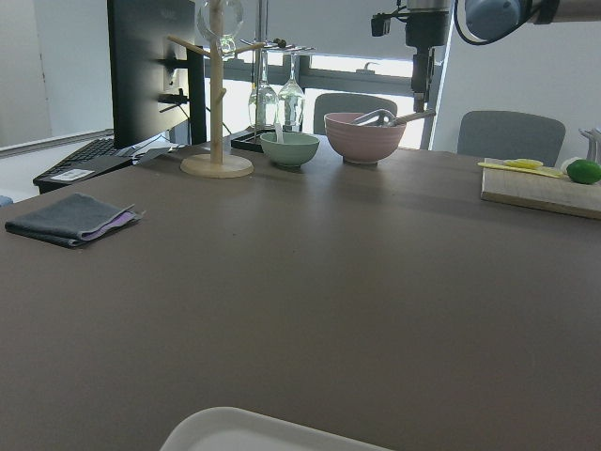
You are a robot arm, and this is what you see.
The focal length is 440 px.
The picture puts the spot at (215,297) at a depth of 462 mm.
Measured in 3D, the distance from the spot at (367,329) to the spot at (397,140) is 665 mm.
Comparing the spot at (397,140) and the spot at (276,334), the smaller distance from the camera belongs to the spot at (276,334).
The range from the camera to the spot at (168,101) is 1093 mm.
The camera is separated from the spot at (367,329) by 429 mm.
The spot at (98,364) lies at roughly 358 mm from the camera.
